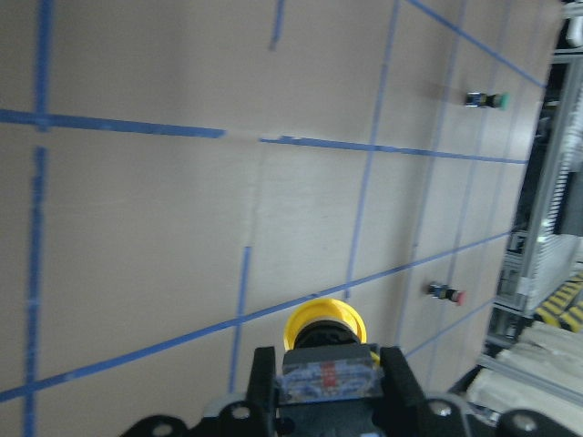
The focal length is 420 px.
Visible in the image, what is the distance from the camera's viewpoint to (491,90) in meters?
1.030

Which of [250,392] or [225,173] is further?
[225,173]

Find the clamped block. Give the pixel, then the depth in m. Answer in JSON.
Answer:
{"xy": [326, 382], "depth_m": 0.133}

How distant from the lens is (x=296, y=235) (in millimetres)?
607

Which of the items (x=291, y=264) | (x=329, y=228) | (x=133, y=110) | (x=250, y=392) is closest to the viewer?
(x=250, y=392)

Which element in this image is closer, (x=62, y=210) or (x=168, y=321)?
(x=62, y=210)

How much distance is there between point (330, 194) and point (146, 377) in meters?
0.354

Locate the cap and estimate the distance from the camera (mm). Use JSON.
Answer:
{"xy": [326, 320], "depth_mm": 176}

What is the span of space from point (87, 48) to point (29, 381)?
0.971 feet

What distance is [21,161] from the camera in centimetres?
33.6

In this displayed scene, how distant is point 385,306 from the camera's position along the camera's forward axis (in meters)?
0.868

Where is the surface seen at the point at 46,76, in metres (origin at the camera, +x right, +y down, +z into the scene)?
(-0.197, -0.115, 0.336)

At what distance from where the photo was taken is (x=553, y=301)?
7.328ft

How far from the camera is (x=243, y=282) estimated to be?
1.802 feet

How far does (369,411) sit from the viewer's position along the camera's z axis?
5.11 inches

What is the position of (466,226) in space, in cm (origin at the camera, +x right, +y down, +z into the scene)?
(45.7, 1.6, 111.7)

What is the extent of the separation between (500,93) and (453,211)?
340 millimetres

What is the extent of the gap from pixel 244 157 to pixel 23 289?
0.860ft

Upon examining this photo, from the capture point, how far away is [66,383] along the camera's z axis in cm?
40.3
